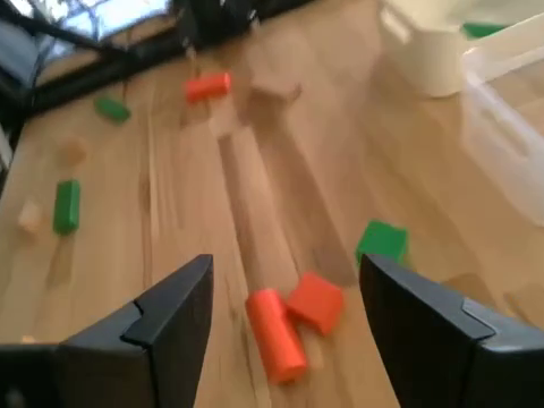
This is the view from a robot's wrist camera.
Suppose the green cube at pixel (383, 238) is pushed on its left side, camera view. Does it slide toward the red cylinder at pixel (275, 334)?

no

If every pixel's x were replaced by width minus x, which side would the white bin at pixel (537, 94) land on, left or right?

left

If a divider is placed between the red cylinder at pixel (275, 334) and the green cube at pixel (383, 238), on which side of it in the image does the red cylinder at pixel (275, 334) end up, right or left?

left

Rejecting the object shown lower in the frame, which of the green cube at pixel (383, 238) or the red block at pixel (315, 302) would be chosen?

the green cube

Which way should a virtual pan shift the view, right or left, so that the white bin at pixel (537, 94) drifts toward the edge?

left

